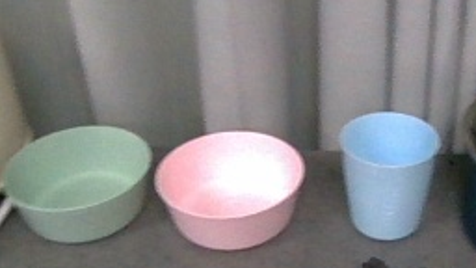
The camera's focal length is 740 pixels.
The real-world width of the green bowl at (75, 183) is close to 11.2 centimetres.
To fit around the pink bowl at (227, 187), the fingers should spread 11.2 centimetres.
